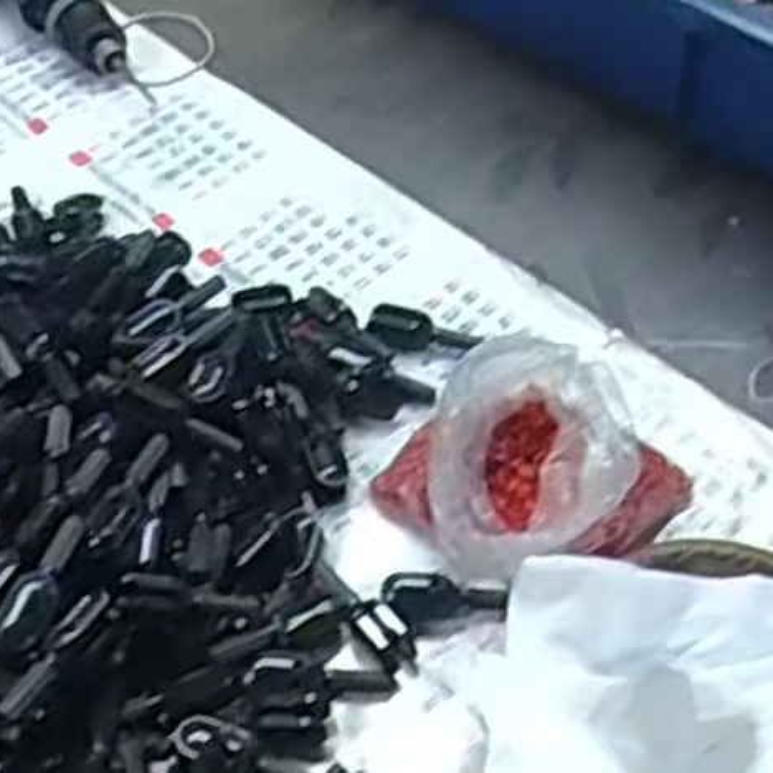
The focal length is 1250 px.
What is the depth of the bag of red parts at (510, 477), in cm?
39.9
